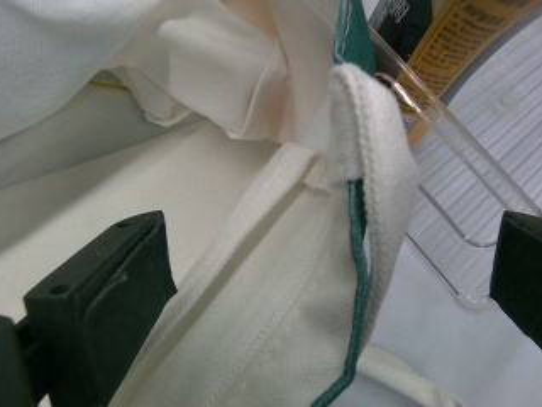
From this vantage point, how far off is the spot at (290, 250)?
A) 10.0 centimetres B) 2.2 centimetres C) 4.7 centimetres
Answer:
A
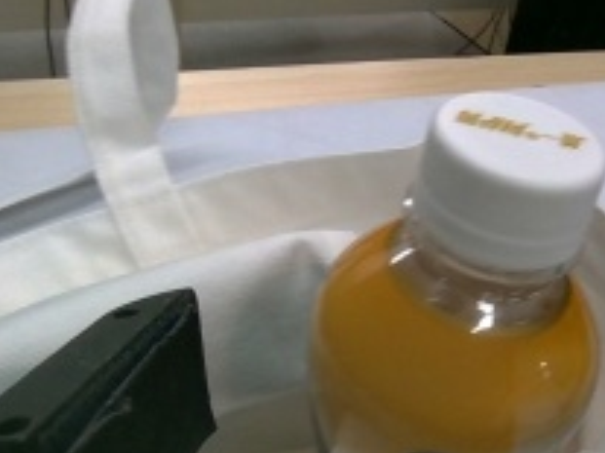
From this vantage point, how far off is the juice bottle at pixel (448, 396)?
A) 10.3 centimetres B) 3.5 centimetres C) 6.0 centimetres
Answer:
A
